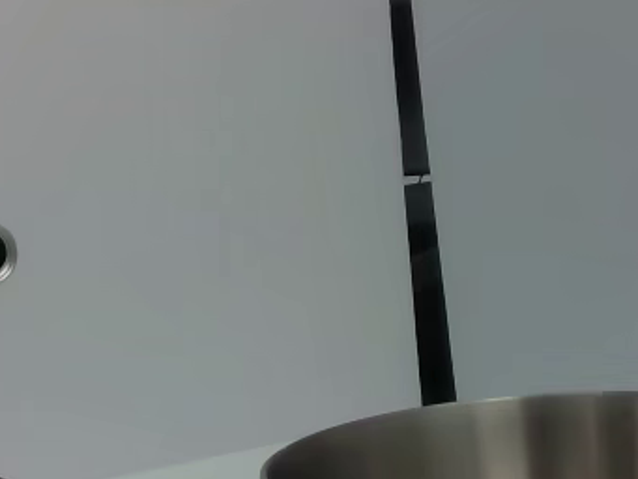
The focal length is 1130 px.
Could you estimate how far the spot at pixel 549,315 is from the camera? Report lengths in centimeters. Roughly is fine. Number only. 88
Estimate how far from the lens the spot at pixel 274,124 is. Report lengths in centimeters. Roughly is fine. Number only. 94
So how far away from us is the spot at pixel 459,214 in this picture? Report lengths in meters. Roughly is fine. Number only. 0.96
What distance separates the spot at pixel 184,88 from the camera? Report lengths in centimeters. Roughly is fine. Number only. 91
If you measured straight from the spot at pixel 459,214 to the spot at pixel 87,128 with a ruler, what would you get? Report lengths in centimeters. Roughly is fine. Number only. 32
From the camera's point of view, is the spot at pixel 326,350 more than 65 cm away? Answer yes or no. yes
